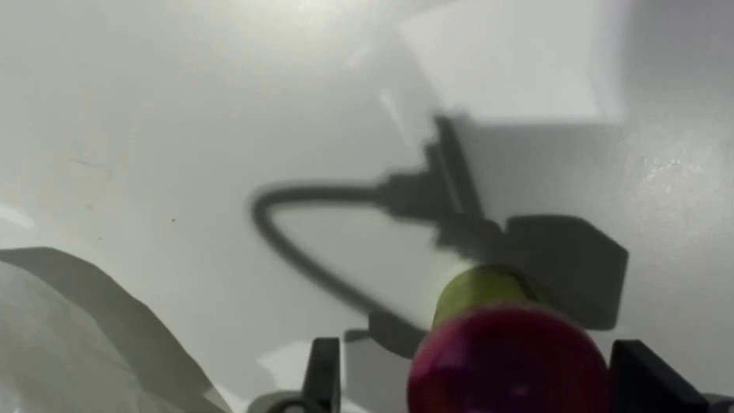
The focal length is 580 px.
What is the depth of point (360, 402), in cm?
21.9
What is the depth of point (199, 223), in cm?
20.0
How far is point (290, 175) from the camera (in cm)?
19.0
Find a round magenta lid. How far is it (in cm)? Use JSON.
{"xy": [508, 374], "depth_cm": 15.0}
